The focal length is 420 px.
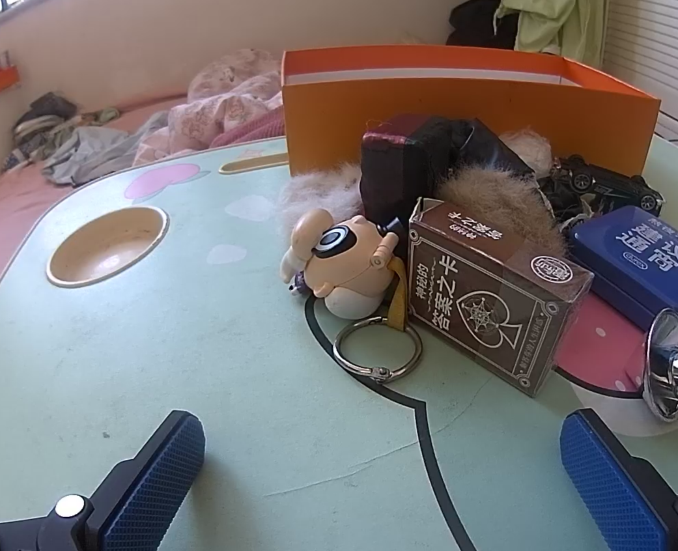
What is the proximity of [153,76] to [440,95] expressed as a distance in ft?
4.704

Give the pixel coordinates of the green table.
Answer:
(220, 377)

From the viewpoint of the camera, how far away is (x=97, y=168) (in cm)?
86.2

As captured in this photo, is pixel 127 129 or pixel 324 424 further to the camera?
pixel 127 129

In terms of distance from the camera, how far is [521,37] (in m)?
0.916

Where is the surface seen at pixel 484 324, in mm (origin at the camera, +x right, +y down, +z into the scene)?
(44, 15, 121)

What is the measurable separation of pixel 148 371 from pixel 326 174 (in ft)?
0.383

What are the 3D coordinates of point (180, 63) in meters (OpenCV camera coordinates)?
(-0.567, -0.735, 1.264)

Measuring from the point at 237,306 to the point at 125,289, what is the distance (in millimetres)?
62

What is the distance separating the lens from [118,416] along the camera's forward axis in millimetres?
122

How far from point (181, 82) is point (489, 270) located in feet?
4.925

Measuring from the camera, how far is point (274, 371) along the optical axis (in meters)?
0.135

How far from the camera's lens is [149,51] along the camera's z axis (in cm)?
121.4

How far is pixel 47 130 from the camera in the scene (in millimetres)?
1151

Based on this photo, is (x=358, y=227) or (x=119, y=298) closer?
(x=358, y=227)

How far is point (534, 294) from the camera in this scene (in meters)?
0.103

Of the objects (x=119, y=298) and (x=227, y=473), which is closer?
(x=227, y=473)

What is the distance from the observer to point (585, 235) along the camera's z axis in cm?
15.2
